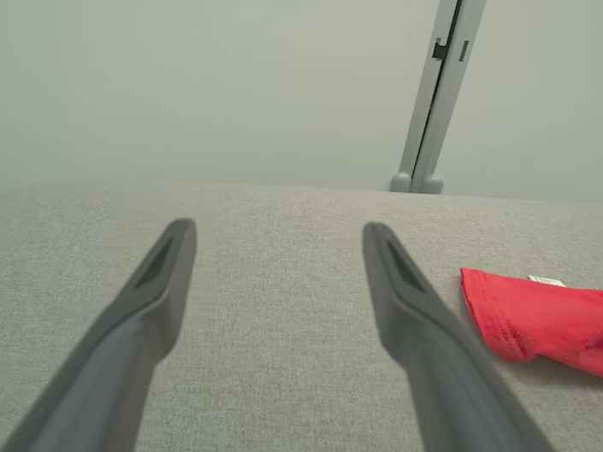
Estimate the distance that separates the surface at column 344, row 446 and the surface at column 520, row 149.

796 millimeters.

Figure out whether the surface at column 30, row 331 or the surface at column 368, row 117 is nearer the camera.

The surface at column 30, row 331.

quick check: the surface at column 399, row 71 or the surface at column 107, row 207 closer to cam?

The surface at column 107, row 207.

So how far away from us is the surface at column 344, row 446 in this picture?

233 millimeters.

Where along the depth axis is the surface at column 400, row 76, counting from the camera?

767 millimeters.

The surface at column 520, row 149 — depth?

856 millimeters.

